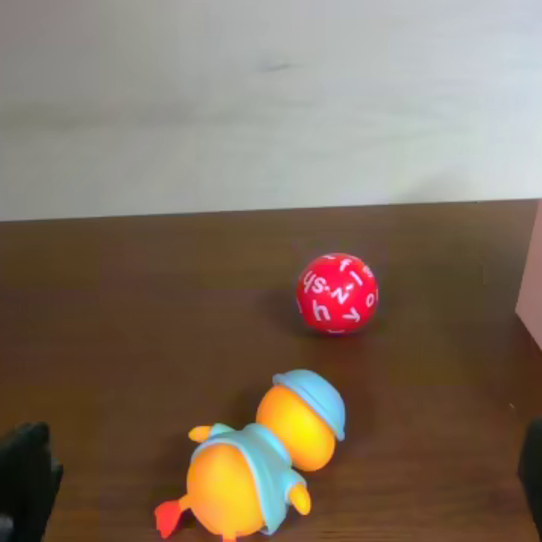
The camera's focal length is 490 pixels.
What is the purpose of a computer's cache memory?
Cache memory stores frequently used data so that the processor can access it more quickly.
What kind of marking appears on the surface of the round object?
White lowercase letters
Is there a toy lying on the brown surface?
Yes, there is.
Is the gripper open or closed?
The gripper is open, as its two fingers are far apart at opposite edges of the view.
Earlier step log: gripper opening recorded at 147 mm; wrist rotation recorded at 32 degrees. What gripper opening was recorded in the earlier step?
The recorded gripper opening was 147 mm.
Is the duck at <261, 461> left or right of the robot hand?
left
